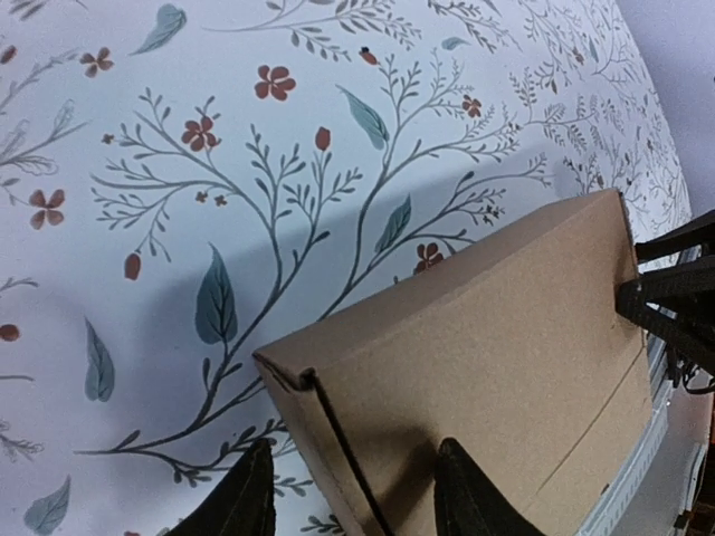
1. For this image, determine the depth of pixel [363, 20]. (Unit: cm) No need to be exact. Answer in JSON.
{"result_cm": 15}
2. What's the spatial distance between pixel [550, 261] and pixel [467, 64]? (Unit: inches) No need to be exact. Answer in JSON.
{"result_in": 5}
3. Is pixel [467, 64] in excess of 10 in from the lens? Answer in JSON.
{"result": false}
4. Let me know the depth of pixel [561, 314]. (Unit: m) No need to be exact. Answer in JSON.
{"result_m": 0.13}
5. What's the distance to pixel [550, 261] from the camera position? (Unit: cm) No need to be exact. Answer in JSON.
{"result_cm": 12}
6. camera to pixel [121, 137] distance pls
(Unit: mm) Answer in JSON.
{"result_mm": 107}
